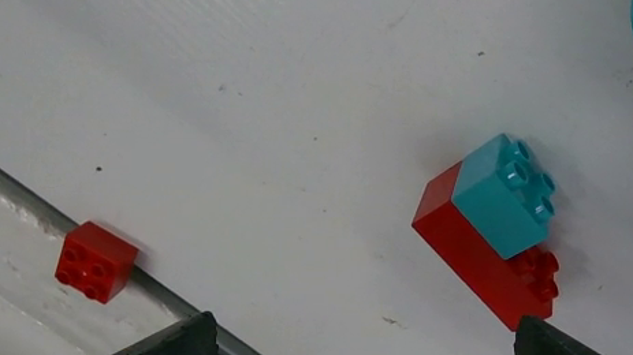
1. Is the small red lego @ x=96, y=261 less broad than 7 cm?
yes
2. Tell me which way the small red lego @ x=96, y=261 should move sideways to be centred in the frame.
right
